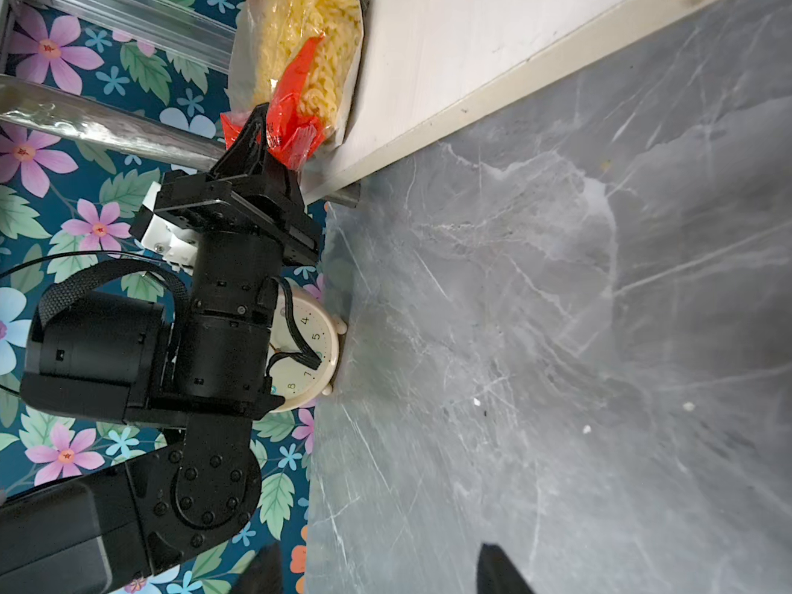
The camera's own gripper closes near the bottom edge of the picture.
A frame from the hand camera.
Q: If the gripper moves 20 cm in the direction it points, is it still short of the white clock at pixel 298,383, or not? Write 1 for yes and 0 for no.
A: 1
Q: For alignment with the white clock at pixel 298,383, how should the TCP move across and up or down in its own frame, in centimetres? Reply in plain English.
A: To center the white clock at pixel 298,383 on the tool axis, the gripper moves 7.7 cm to the left and 15.2 cm down.
